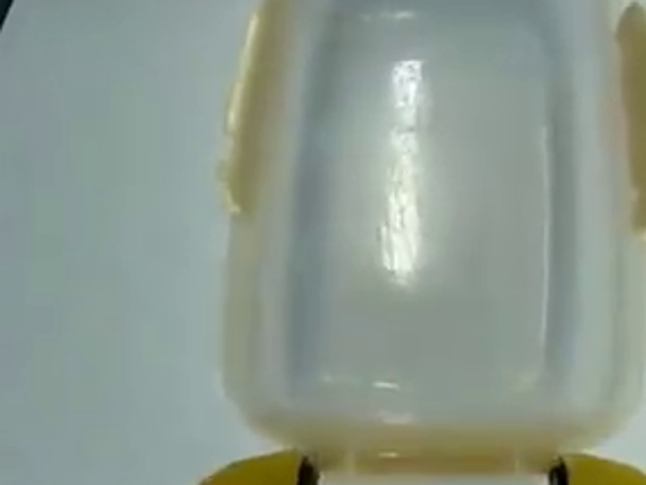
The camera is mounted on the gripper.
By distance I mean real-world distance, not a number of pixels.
* **spatial distance the point at 241,434 to the point at 121,211:** 11.2 centimeters
* **the point at 119,245–the point at 221,109 distance:** 7.8 centimeters
* **the point at 119,245 z distance from camera:** 20.8 centimeters
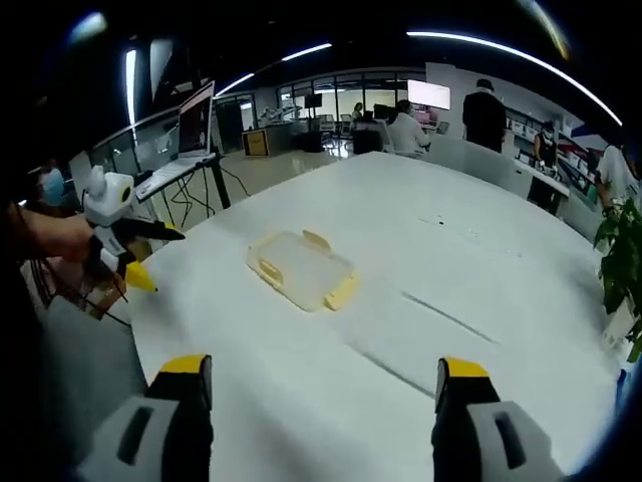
* **spatial distance the point at 300,150 to the stand at 220,185:** 415.3 centimeters
* **the point at 355,142–the point at 303,291 distance:** 394.0 centimeters
* **the stand at 220,185 z distance from camera:** 75.1 centimeters
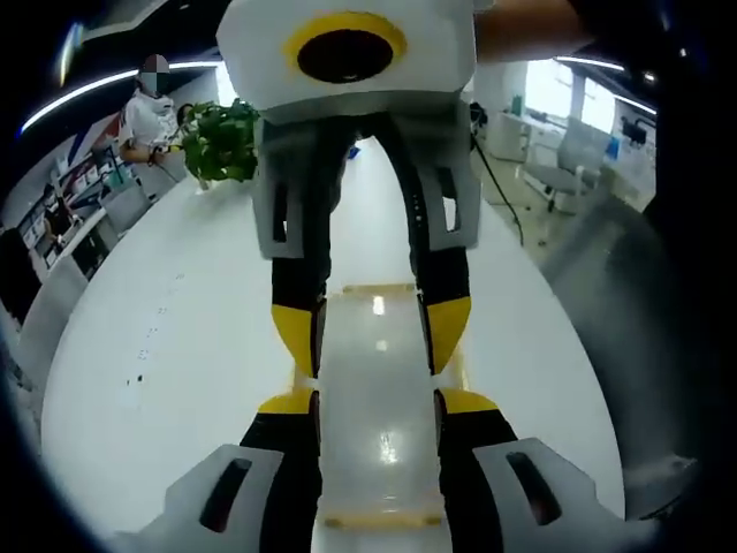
* **spatial distance the yellow latches at 456,366 to the white table at 173,346:** 35.9 centimeters
* **the food container at 377,391–the point at 206,121 distance:** 64.2 centimeters
* **the point at 298,258 z distance from camera:** 10.1 centimeters
